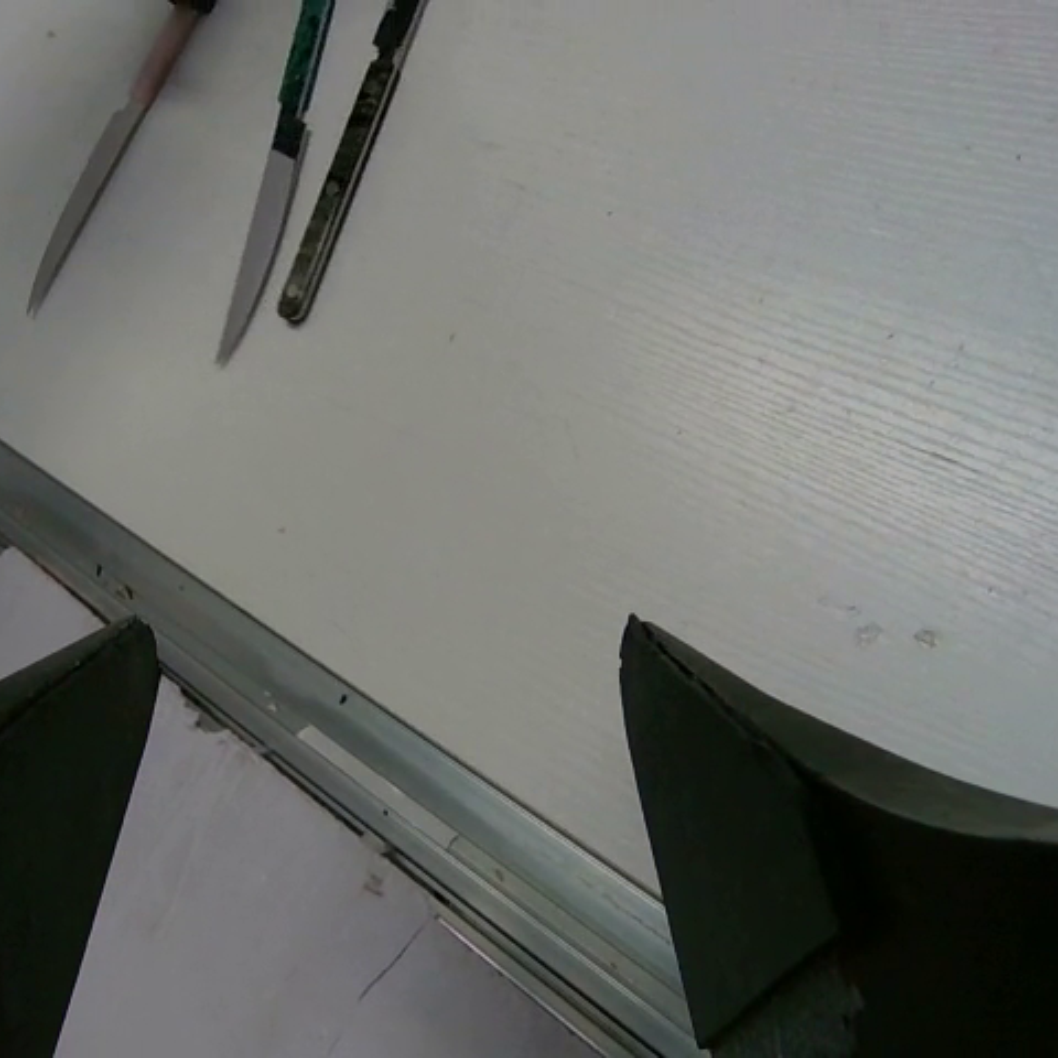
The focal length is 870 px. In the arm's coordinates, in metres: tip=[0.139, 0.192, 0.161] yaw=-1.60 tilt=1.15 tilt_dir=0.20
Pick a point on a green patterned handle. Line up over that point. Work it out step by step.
Green patterned handle: at (307, 45)
Spot straight below the gripper: (615, 679)
Offset right in the image ≈ -0.122 m
Offset up in the image ≈ 0.279 m
Image right, in the arm's axes = (cos(yaw), sin(yaw)) = (cos(-1.60), sin(-1.60)) = (-0.029, -1.000)
Image up, in the arm's axes = (-sin(yaw), cos(yaw)) = (1.000, -0.029)
Move = offset right × image right + offset up × image up = -0.122 × (-0.029, -1.000) + 0.279 × (1.000, -0.029) = (0.283, 0.114) m
Target = tip + move = (0.139, 0.192) + (0.283, 0.114) = (0.422, 0.306) m
Length of the move = √(0.283² + 0.114²) = 0.305 m
Lined up before moving (within 0.02 m)? 0.305 ≥ 0.02, so no
